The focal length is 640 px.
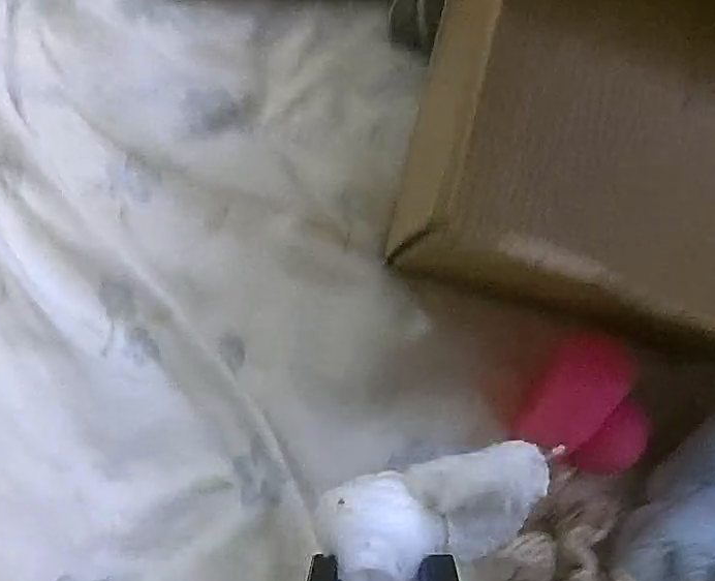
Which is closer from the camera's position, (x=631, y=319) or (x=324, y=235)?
(x=631, y=319)

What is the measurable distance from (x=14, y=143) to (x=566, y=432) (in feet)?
0.755

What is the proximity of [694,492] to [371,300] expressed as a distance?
0.414 feet

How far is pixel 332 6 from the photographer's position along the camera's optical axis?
0.274 m

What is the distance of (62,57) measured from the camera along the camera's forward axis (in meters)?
0.245

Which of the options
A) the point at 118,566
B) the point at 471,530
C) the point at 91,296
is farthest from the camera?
the point at 91,296

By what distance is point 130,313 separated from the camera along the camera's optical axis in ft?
0.675

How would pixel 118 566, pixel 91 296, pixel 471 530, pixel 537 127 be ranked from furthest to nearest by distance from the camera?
1. pixel 537 127
2. pixel 91 296
3. pixel 118 566
4. pixel 471 530

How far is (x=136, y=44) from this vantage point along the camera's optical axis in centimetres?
25.0

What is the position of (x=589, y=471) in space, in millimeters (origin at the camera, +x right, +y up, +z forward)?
(79, -59, 198)

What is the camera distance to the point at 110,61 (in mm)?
246

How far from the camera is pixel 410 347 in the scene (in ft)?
0.694

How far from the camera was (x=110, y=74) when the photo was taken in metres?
0.243

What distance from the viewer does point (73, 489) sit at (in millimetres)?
183

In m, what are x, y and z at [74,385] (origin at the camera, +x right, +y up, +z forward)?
(-0.094, -0.028, 0.195)

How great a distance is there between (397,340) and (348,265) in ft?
0.103

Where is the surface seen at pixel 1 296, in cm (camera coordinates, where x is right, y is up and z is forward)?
(-12.7, 0.3, 20.3)

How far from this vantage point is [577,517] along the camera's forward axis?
0.189m

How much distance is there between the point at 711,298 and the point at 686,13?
5.33 inches

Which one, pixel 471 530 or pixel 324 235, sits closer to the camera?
pixel 471 530

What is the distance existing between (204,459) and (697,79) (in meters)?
0.258

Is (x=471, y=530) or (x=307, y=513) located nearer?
(x=471, y=530)

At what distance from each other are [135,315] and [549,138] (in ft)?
0.550
